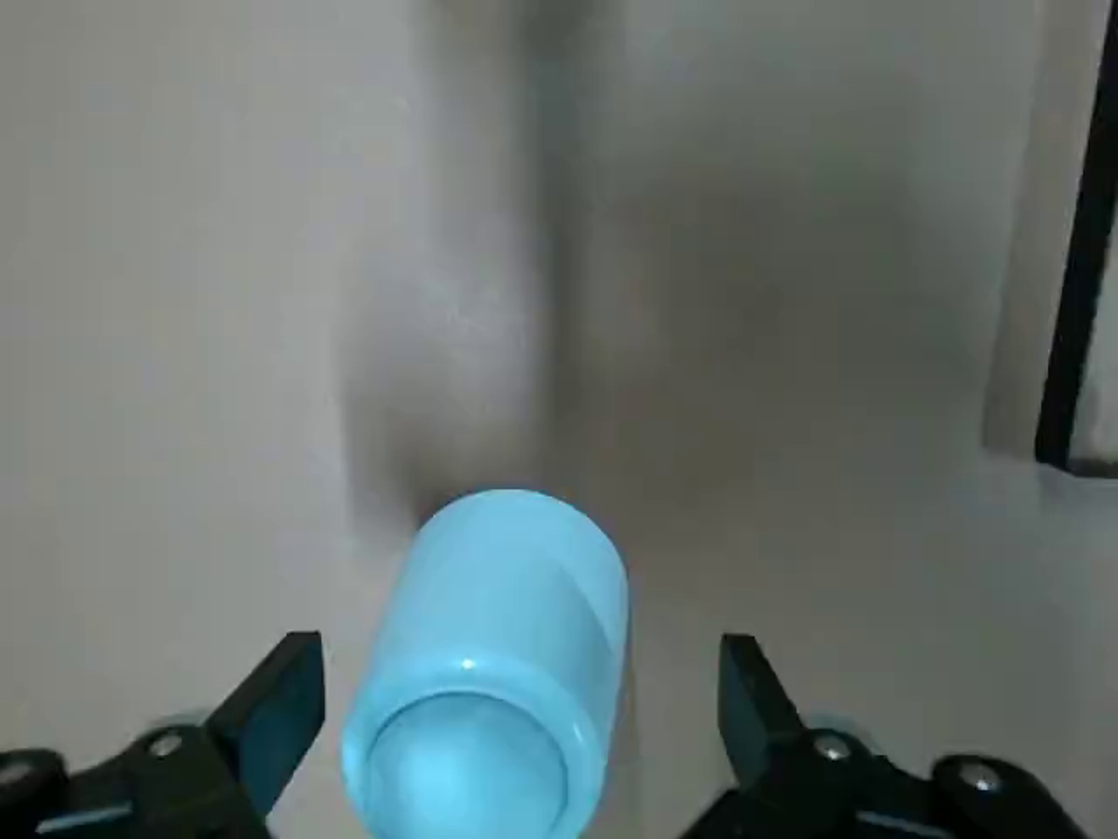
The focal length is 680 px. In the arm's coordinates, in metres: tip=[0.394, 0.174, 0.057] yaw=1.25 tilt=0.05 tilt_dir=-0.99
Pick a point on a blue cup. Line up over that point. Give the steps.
Blue cup: pixel (489, 673)
Going straight down, the gripper lands at: (526, 649)
Gap right in the image ≈ -0.003 m
Gap up in the image ≈ 0.007 m (measured in the arm's xy plane; from this camera angle, the point appears below the landing spot)
Image right, in the arm's axes = (cos(yaw), sin(yaw)) = (cos(1.25), sin(1.25)) = (0.315, 0.949)
Image up, in the arm's axes = (-sin(yaw), cos(yaw)) = (-0.949, 0.315)
Move = gap right × image right + gap up × image up = -0.003 × (0.315, 0.949) + 0.007 × (-0.949, 0.315) = (-0.008, -0.001) m
Goal = tip + move = (0.394, 0.174) + (-0.008, -0.001) = (0.386, 0.173) m
Distance to move = √((-0.008)² + (-0.001)²) = 0.008 m
Already lined up (within 0.02 m)? 0.008 < 0.02, so yes
